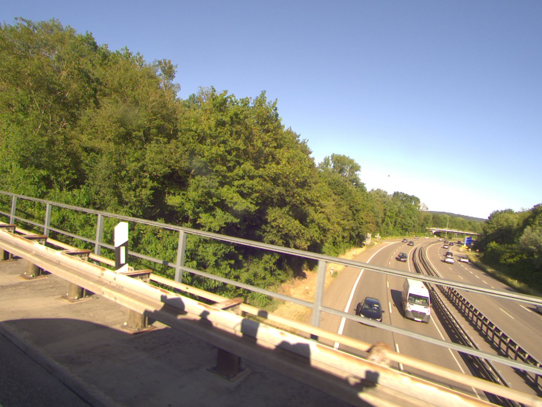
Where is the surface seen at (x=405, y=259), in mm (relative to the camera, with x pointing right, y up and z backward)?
(28879, -11619, -70914)

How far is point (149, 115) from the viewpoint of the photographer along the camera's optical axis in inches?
698

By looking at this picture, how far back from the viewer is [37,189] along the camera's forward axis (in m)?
15.4

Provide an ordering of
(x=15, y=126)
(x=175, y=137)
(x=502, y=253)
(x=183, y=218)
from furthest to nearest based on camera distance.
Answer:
(x=502, y=253) > (x=183, y=218) > (x=175, y=137) > (x=15, y=126)

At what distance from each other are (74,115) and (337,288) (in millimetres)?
28312

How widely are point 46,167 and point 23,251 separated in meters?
13.9

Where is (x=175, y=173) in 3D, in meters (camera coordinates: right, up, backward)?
(-6.21, 1.85, -21.86)

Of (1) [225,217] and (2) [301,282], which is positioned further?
(2) [301,282]

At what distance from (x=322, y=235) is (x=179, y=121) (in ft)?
67.0

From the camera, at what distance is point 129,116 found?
690 inches

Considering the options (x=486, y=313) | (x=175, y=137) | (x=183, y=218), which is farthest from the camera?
(x=486, y=313)

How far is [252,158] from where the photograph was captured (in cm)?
2570

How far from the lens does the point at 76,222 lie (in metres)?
14.8

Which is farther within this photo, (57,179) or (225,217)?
(225,217)

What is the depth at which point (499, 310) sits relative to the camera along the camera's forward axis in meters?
34.9

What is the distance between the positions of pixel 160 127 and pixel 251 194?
6365mm

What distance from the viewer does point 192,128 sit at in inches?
726

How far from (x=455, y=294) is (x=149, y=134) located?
3559 cm

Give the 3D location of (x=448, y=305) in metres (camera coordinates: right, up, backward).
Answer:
(18.78, -10.38, -34.77)

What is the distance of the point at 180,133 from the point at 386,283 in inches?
1385

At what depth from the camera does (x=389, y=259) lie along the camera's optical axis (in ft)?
236

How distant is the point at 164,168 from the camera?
57.9 ft
